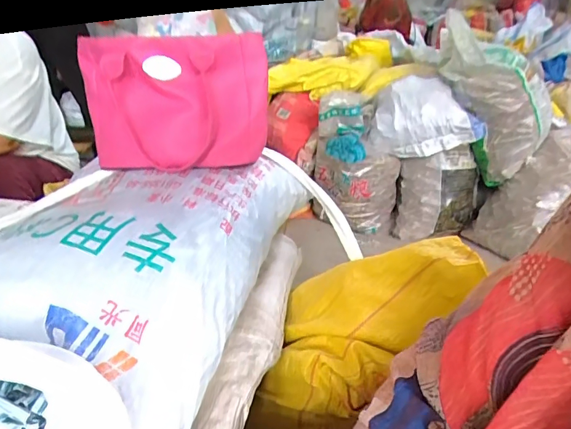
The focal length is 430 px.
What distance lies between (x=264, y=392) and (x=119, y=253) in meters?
0.271

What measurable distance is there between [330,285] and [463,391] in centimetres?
33.3

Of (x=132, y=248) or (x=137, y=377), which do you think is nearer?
(x=137, y=377)

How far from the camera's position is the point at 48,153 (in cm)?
118.6

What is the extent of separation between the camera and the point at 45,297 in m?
0.448

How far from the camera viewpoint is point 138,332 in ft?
1.408

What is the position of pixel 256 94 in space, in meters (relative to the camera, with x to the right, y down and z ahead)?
(-0.039, -0.159, 0.576)

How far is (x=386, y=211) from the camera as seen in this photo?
5.851ft

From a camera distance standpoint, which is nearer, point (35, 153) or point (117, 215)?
point (117, 215)

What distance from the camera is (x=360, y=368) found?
538 mm

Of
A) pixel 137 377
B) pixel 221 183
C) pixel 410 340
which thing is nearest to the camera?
pixel 137 377

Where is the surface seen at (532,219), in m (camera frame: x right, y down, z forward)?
(0.899, 0.019, 1.577)

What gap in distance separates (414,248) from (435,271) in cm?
4.0

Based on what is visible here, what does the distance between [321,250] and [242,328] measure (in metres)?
1.124

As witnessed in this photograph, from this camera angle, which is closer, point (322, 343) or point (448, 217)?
point (322, 343)

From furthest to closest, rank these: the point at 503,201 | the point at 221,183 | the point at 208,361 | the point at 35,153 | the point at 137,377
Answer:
the point at 503,201
the point at 35,153
the point at 221,183
the point at 208,361
the point at 137,377

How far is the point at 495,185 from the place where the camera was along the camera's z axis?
1.732 m

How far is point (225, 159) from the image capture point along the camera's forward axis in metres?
0.655

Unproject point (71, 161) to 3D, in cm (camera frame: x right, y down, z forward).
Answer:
(-63.1, -15.5, 127.5)

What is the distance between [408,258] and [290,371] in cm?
21.6

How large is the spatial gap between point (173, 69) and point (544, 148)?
5.536 feet

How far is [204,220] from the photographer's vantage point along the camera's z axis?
52.7 cm

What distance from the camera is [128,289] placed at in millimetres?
453
